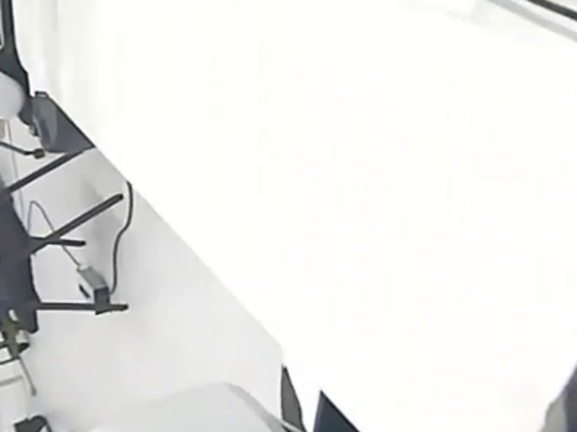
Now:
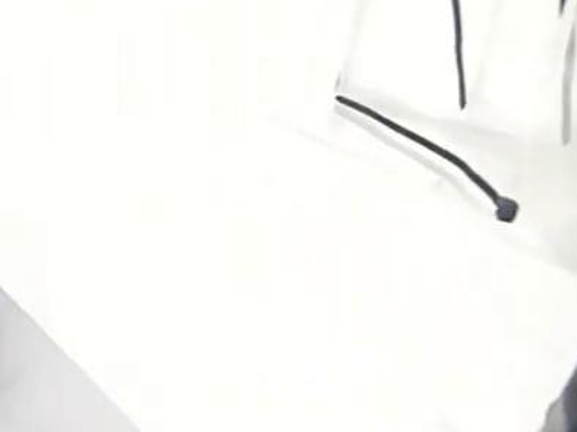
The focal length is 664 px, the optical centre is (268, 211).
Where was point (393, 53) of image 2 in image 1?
out of view
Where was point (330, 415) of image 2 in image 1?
[458, 318]
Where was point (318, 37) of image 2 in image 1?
out of view
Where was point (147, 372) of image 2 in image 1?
[274, 274]
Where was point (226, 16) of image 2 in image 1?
out of view
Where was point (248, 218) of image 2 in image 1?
[383, 117]
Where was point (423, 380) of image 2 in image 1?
[562, 282]
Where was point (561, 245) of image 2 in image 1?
out of view
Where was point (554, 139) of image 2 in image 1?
out of view
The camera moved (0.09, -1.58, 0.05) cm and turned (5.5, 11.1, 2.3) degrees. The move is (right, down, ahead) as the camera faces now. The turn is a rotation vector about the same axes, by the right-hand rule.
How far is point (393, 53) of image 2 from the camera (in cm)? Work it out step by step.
In image 1: out of view, so can't triangulate
Depth ~ 21.1 cm
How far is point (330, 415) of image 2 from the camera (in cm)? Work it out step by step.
In image 1: (458, 318)
Lens distortion: small
Corrected for the turn = (458, 318) rotated by (-5.5, -11.1, -2.3) degrees = (332, 375)
Shift in y = 375 - 415 = -40 px
Pixels from centre = 375 - 211 = 164 px
Depth = (focal length * move down - pixels from centre * move ahead) / shift = (664 * (-1.58) - 164 * 0.05) / (-40) = (-1049.12 - 8.2) / (-40) = -1057.32 / (-40) = 26.4 cm
